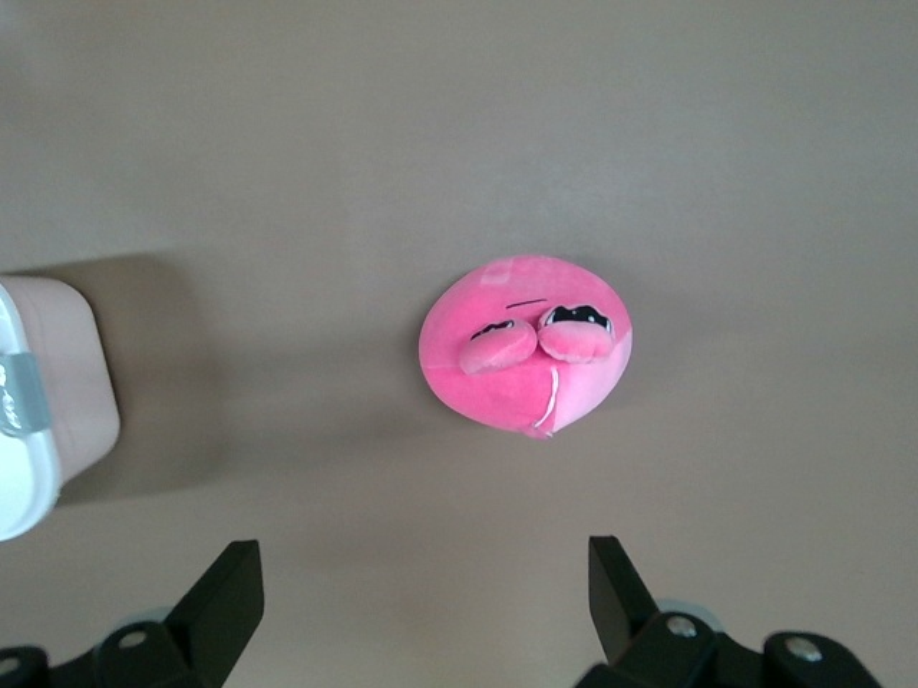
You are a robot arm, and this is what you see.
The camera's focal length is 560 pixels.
Please state where the lid is relative to the camera as three numbers (x, y, z) in centimetres, using axes x right, y down, z forward. Answer: (-35.2, 10.4, 44.8)
What is the position of the toy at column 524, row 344 expressed in the camera frame? Axes: x right, y down, z forward. Answer in centimetres. Answer: (4.4, -0.1, 39.9)
